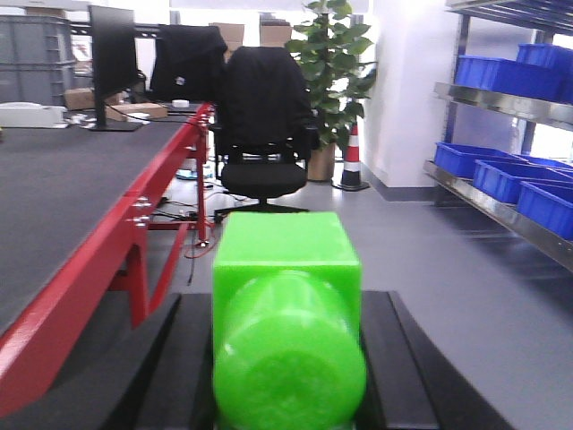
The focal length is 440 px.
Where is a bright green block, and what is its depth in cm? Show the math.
Location: (287, 259)
Opposite edges: (212, 320), (360, 320)
Size in pixels = 360 - 212 = 148 px
Physical size ≈ 3.1 cm
Distance = focal length × physical size / size in pixels = 440 × 3.1 / 148 = 9.2 cm
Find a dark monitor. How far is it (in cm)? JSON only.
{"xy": [112, 55], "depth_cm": 165.0}
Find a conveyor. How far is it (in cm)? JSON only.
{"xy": [62, 188], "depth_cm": 112.3}
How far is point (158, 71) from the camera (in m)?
2.520
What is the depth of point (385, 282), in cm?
213.4
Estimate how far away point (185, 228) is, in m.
2.363
